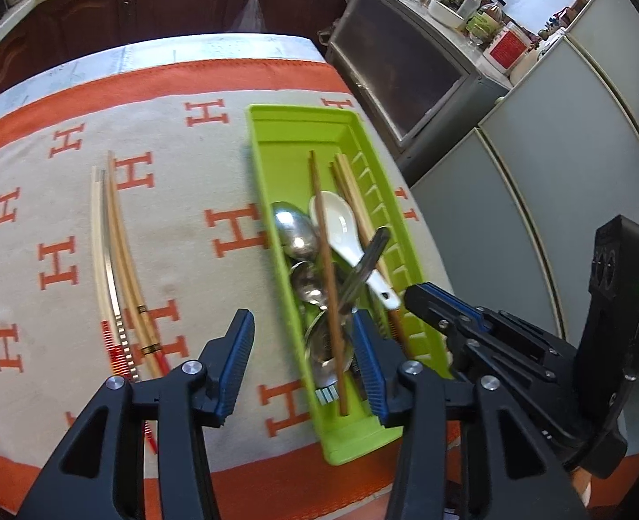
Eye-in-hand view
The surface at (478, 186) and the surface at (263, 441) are 621mm apart.
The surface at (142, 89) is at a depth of 230mm.
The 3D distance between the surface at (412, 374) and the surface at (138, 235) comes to 220mm.
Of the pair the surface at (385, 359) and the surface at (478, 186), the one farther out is the surface at (478, 186).
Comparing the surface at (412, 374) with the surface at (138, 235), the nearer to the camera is the surface at (412, 374).
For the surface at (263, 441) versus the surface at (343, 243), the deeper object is the surface at (343, 243).
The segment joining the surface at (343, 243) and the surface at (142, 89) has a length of 305mm.
